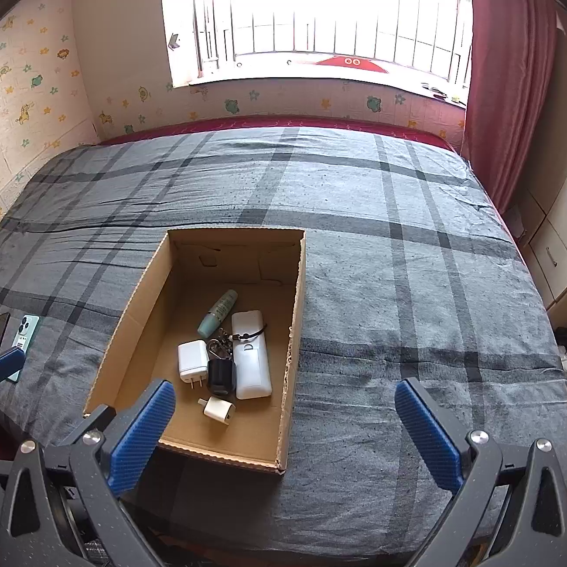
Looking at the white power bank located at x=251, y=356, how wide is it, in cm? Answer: Roughly 4.6 cm.
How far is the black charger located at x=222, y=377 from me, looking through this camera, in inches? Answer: Close to 12.6 in.
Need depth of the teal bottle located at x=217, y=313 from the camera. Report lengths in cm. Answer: 39.4 cm, roughly.
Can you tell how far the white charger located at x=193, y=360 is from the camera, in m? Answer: 0.344 m, roughly.
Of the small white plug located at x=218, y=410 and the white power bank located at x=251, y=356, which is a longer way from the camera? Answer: The white power bank is the more distant one.
